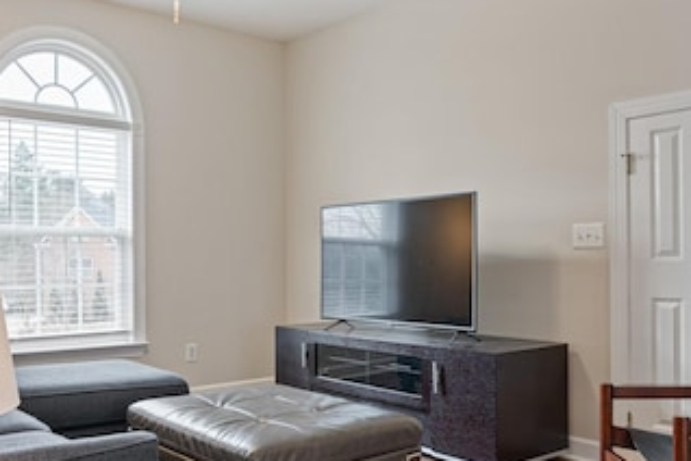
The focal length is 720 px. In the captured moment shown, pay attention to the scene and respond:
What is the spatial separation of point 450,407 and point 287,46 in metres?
3.28

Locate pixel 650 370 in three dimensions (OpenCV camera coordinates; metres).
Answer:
(1.44, 0.67, 3.47)

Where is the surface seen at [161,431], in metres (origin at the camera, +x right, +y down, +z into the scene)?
(-0.69, 0.76, 2.67)

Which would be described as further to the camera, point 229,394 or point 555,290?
point 555,290

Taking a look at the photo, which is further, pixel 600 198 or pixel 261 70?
pixel 261 70

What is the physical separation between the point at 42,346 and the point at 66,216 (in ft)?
2.77

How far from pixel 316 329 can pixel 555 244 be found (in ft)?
5.15

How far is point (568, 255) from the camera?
3823mm

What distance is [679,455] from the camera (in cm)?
225

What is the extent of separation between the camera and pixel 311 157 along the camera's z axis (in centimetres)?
547

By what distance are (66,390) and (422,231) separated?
1989 millimetres

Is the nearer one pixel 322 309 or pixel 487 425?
pixel 487 425

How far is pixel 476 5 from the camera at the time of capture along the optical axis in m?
4.30

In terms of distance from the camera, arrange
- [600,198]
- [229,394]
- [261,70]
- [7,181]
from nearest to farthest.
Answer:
1. [229,394]
2. [600,198]
3. [7,181]
4. [261,70]

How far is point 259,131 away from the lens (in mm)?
5538

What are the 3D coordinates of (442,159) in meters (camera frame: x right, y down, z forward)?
(0.59, -0.43, 4.49)

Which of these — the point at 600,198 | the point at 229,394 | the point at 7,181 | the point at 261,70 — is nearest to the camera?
the point at 229,394

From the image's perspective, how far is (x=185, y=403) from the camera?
9.38 ft

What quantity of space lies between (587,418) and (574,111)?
1.57 meters

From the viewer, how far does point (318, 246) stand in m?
5.40

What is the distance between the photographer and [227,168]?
5.34 meters

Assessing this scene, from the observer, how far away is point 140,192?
15.9 ft

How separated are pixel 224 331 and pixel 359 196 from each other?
1.40 m
